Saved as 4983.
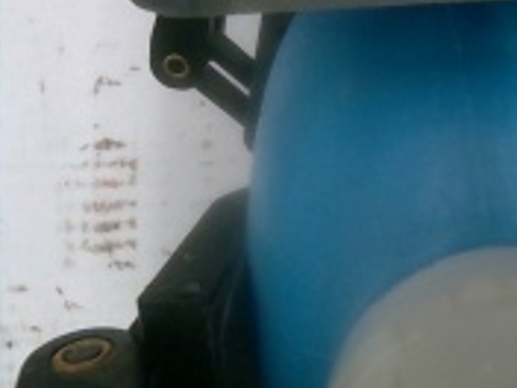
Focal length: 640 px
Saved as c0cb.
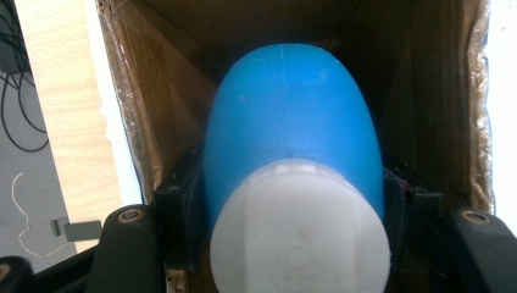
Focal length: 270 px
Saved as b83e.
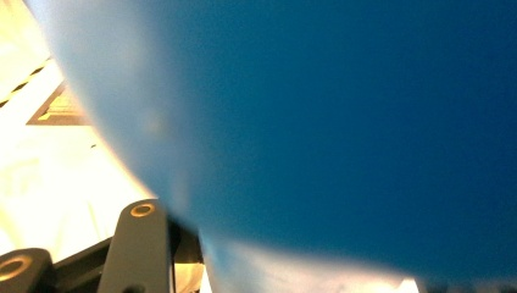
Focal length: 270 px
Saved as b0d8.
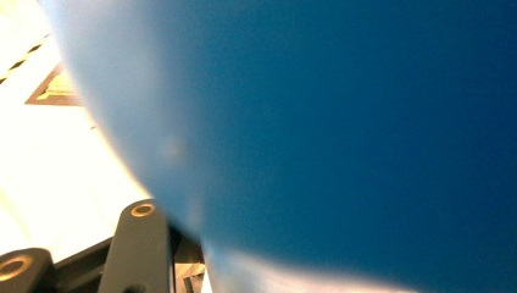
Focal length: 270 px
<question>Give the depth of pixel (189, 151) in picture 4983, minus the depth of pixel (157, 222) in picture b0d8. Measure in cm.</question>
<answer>29.0 centimeters.</answer>
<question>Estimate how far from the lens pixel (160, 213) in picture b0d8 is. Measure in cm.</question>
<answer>About 7.6 centimeters.</answer>
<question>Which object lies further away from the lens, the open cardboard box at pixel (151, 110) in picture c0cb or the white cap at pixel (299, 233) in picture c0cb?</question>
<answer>The open cardboard box.</answer>
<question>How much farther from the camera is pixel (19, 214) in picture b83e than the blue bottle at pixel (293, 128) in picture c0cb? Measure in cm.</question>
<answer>24.8 centimeters.</answer>
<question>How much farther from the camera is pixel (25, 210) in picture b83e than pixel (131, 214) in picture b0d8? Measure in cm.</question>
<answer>25.1 centimeters.</answer>
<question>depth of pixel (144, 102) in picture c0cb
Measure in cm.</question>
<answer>About 8.3 centimeters.</answer>
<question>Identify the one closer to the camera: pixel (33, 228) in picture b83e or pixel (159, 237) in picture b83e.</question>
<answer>Pixel (159, 237) in picture b83e.</answer>
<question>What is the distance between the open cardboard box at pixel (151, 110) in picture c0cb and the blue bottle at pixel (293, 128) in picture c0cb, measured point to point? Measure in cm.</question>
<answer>About 4.7 centimeters.</answer>
